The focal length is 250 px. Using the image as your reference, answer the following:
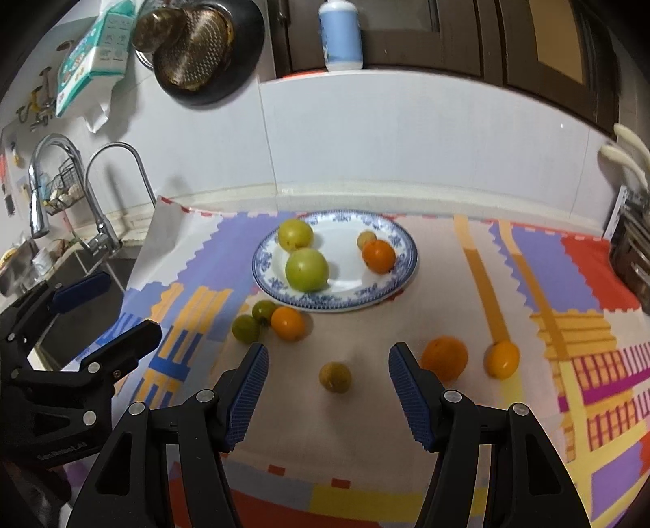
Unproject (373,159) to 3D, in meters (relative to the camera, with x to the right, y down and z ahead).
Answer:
(0.071, -0.190, 0.359)

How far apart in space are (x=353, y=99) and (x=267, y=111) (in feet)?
0.450

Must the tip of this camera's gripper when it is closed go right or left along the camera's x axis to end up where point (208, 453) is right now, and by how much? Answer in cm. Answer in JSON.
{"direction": "left", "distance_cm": 3.3}

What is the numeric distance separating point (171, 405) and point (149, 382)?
46mm

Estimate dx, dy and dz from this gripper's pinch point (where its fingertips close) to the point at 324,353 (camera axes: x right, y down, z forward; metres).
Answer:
(-0.005, 0.033, 0.100)

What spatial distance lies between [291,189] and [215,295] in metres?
0.231

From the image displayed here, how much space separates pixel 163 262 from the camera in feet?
1.252

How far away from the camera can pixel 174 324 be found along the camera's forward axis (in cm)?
27.0

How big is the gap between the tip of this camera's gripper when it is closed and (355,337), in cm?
11.5

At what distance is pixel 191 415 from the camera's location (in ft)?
0.202

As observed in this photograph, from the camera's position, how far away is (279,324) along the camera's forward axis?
0.761 feet

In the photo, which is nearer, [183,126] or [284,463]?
[284,463]

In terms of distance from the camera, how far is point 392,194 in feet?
1.254

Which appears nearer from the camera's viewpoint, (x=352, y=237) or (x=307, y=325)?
(x=307, y=325)

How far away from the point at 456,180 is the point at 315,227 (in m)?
0.247

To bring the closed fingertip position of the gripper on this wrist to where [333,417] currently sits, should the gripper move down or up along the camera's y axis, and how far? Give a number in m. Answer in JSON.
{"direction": "down", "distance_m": 0.075}

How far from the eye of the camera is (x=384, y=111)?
0.302 m

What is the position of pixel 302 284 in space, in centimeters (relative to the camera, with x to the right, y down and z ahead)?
(-2.9, 0.5, 27.2)

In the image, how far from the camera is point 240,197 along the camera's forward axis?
17.27 inches

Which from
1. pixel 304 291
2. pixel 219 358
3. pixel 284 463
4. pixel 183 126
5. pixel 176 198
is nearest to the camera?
pixel 284 463

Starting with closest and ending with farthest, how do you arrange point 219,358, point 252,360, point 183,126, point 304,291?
point 252,360
point 219,358
point 304,291
point 183,126

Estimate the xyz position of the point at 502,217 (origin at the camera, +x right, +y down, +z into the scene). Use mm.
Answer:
(304, -109, 351)

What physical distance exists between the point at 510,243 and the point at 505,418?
37.7cm

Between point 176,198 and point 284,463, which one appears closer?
point 284,463

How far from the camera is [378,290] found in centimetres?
26.9

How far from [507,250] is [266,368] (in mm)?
384

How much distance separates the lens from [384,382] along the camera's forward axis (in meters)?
0.201
